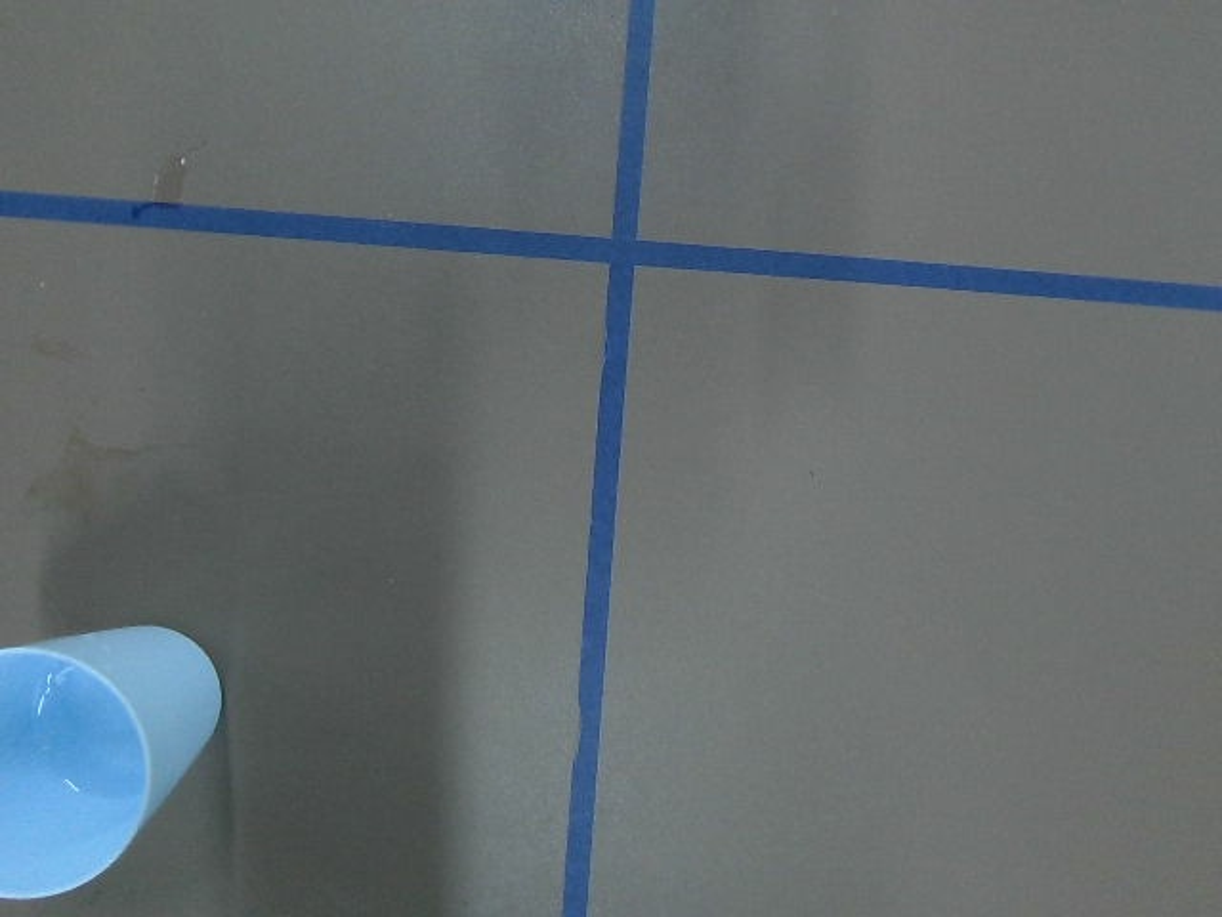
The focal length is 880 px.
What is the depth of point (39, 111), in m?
0.346
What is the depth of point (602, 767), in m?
0.363
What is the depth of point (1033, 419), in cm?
37.1
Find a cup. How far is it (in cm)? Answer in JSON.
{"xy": [86, 784], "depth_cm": 33.3}
